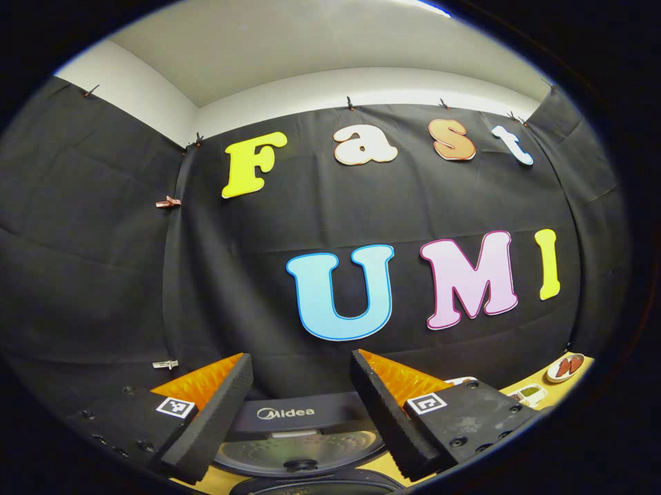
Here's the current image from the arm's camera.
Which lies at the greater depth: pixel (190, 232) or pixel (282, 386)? pixel (190, 232)
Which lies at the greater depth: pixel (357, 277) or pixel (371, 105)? pixel (371, 105)
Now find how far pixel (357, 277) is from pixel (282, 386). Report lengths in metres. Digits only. 0.466
